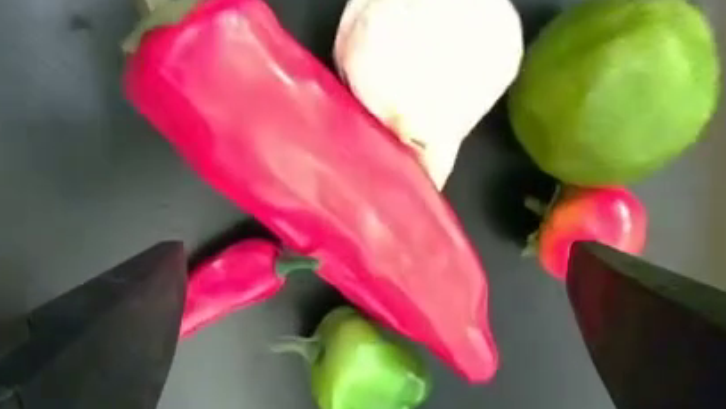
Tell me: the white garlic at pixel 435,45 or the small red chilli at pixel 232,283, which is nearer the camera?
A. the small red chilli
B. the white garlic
B
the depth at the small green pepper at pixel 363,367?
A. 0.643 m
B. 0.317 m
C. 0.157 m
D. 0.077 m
C
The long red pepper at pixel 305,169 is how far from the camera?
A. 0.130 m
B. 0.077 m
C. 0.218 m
A
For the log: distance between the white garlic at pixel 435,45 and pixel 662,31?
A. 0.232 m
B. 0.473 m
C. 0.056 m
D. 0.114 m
C
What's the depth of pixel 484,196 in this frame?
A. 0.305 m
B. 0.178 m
B
